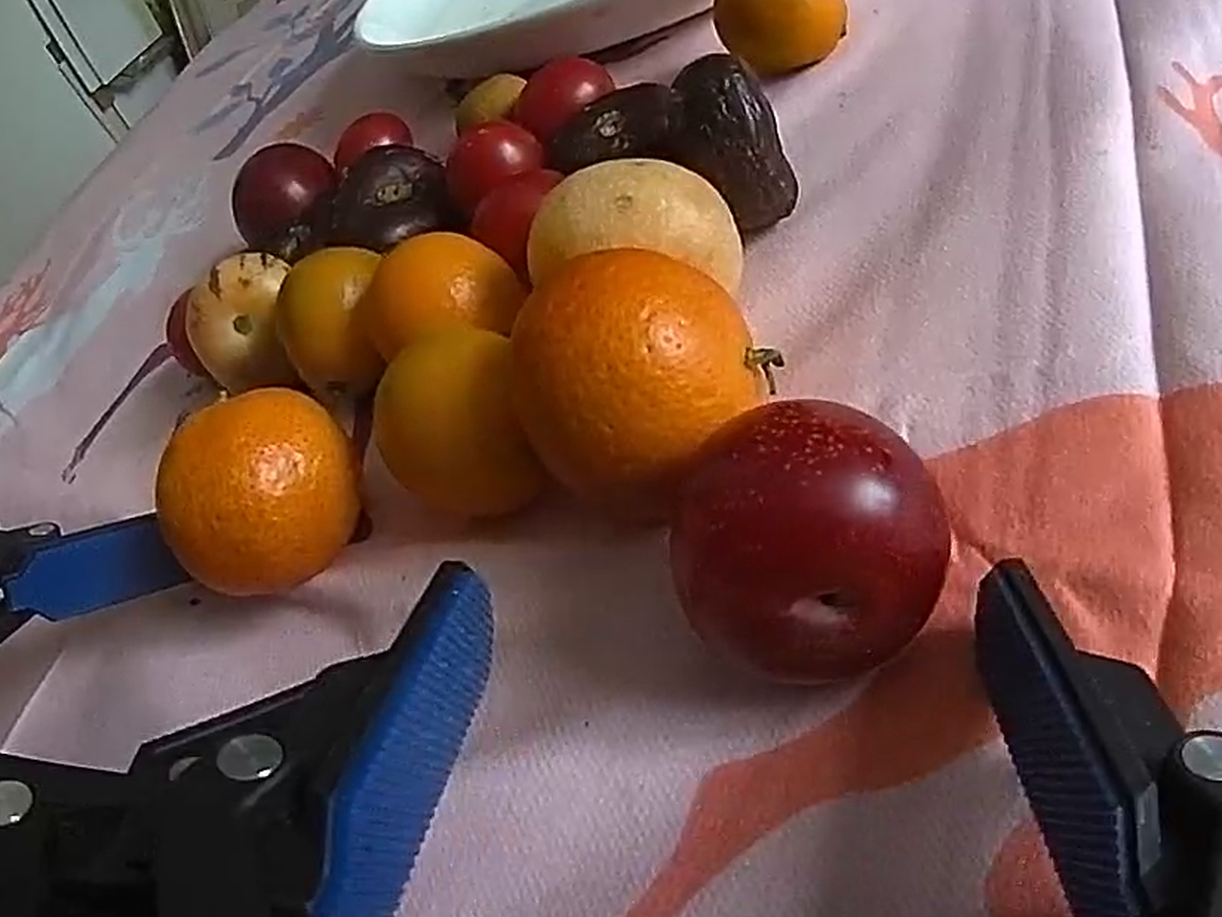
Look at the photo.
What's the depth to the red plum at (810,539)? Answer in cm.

11.1 centimeters.

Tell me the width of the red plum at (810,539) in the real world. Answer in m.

0.038 meters.

